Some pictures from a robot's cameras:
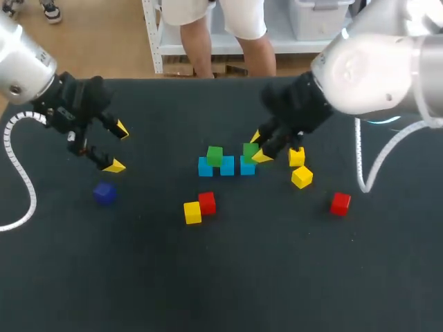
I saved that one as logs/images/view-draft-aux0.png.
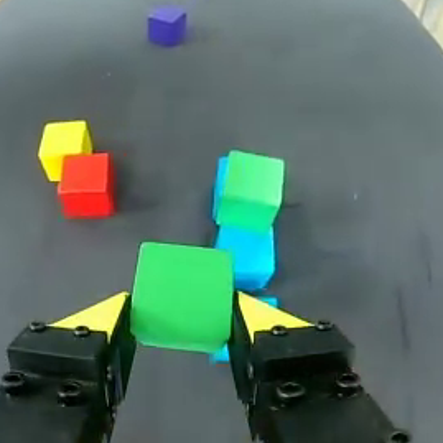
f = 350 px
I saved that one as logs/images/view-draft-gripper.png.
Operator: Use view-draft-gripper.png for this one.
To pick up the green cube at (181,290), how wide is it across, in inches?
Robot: 1.1 inches
